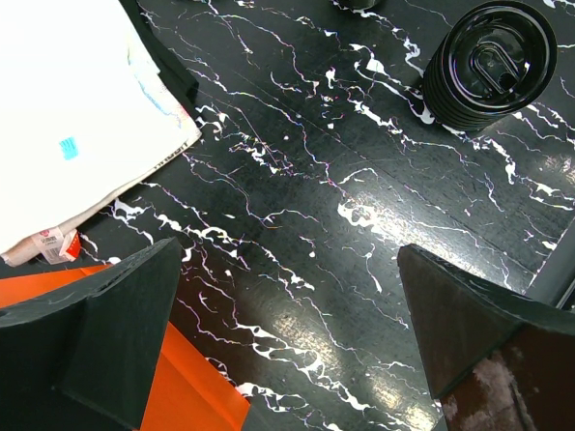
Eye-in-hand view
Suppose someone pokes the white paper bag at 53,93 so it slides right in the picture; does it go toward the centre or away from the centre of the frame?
toward the centre
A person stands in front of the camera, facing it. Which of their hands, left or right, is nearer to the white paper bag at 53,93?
right
